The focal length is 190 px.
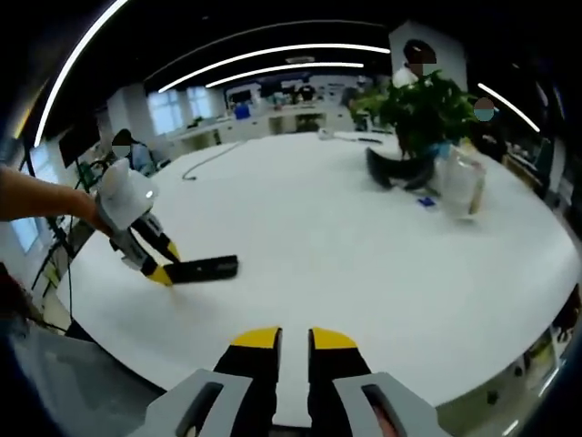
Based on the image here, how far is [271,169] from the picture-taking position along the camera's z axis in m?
0.579

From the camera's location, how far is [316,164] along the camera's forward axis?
574mm

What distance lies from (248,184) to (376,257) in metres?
0.391

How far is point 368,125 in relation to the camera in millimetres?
2047

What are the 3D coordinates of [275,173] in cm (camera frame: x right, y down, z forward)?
(-5.0, -17.9, 55.1)

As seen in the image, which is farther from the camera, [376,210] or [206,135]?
[206,135]

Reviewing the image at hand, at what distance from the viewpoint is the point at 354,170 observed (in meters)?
0.512

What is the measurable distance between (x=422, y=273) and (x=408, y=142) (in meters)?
0.349

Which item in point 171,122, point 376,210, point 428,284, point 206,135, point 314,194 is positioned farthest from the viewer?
point 171,122

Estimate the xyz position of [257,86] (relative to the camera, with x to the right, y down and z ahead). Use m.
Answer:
(-0.883, -3.721, 3.776)

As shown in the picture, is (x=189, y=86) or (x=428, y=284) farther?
(x=189, y=86)

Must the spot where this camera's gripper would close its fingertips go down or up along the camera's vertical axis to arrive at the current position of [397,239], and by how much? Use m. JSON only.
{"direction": "up", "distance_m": 0.045}

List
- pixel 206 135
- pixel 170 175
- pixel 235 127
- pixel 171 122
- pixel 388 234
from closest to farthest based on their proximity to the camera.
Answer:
pixel 388 234 < pixel 170 175 < pixel 235 127 < pixel 206 135 < pixel 171 122

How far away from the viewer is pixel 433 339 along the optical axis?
157mm

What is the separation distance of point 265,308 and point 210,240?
18.8 centimetres

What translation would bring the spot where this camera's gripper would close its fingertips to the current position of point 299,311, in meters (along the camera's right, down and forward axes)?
(-0.003, 0.040, 0.094)

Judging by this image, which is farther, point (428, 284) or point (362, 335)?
point (428, 284)

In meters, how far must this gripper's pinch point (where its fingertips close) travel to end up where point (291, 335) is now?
0.094

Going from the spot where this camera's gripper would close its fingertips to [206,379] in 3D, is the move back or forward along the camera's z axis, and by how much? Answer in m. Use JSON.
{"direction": "back", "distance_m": 0.078}

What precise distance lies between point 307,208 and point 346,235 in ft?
0.350

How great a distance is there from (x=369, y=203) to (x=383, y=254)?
145 mm

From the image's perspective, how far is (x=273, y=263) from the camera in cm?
28.7

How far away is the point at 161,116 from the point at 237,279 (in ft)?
15.925

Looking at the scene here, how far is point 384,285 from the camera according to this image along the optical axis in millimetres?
230

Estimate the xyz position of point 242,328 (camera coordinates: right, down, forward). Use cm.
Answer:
(-6.2, 11.6, 21.0)

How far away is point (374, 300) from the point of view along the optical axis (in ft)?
0.710

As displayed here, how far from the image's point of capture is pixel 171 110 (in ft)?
10.534
